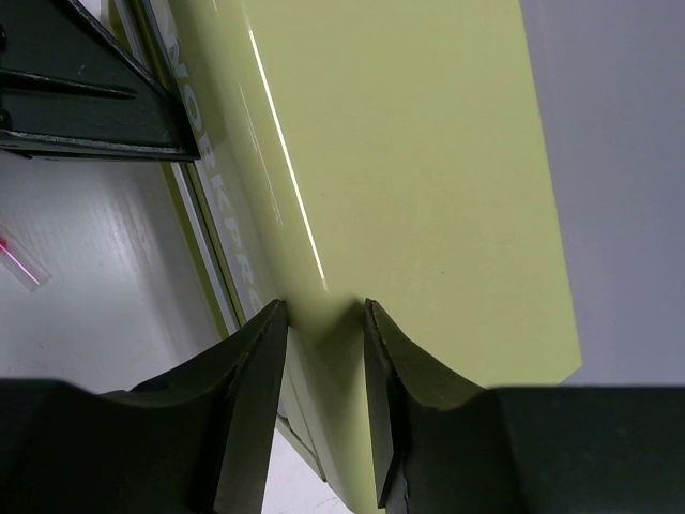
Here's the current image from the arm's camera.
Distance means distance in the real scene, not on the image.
* **Euclidean distance pixel column 122, row 156 to pixel column 47, row 185:** 0.149 m.
* **d(pixel column 549, row 29, pixel column 612, row 49):** 0.084 m.
* **camera range to pixel column 47, row 185:** 0.271 m.
* **pixel column 187, row 238 to pixel column 36, row 161 straight line:** 0.104 m.
* **pixel column 122, row 156 depth from viewpoint:** 0.166 m.
* **pixel column 549, row 29 camera depth:** 0.363 m.
